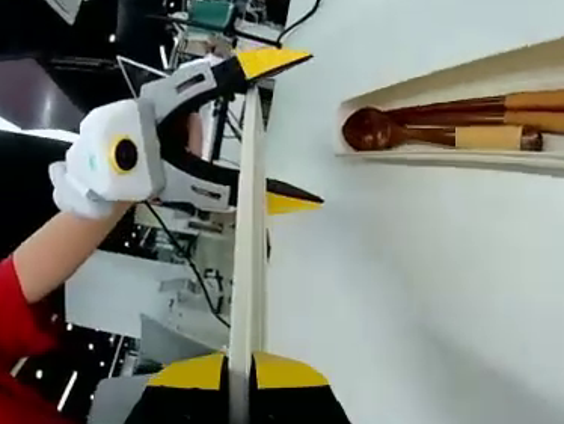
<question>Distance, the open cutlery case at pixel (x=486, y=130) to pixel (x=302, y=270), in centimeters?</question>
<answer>27.2 centimeters</answer>
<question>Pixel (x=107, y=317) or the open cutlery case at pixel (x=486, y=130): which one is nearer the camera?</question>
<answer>The open cutlery case at pixel (x=486, y=130)</answer>
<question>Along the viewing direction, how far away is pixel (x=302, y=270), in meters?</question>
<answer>0.372 meters</answer>
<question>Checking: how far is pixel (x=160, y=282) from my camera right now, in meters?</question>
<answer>4.692 meters</answer>
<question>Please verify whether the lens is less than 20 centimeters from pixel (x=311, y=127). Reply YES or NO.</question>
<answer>NO</answer>
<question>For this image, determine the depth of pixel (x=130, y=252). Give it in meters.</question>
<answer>4.823 meters</answer>
